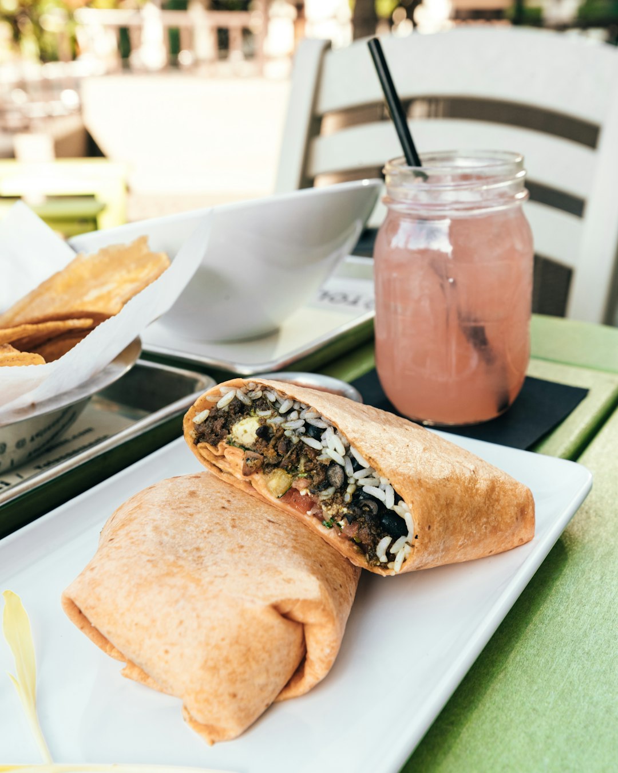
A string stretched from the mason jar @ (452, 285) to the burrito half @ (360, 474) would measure 11.8 cm.
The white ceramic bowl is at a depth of 58.8 cm.
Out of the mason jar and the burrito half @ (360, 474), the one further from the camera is the mason jar.
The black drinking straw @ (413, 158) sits 53.4 cm from the camera.
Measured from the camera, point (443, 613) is 41.0 cm away.
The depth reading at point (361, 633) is 40.5 cm.
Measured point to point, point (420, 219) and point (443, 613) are 19.3 cm apart.
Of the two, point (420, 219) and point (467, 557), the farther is point (420, 219).
